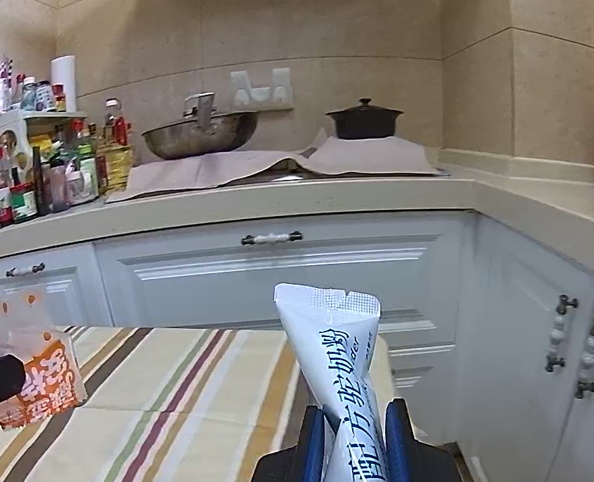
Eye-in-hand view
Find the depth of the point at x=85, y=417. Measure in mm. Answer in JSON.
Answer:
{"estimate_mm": 394}
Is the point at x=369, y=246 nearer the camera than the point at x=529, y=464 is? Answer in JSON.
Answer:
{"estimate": false}
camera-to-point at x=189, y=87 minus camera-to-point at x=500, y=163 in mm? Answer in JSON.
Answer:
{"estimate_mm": 407}
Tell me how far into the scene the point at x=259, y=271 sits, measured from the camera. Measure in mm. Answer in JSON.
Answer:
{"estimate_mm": 820}
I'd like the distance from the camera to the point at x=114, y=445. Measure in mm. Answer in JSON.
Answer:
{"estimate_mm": 348}
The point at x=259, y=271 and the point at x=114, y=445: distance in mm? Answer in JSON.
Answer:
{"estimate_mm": 503}
